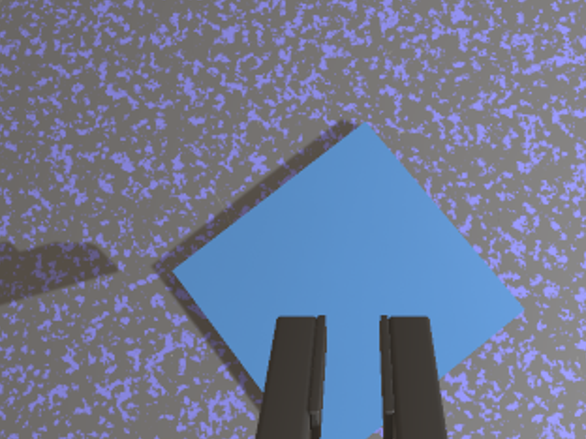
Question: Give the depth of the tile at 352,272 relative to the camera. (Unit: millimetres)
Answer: 236 millimeters

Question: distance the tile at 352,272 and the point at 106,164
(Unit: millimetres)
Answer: 111 millimeters

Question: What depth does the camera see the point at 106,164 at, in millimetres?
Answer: 267 millimeters

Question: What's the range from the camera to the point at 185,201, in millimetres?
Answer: 259 millimeters

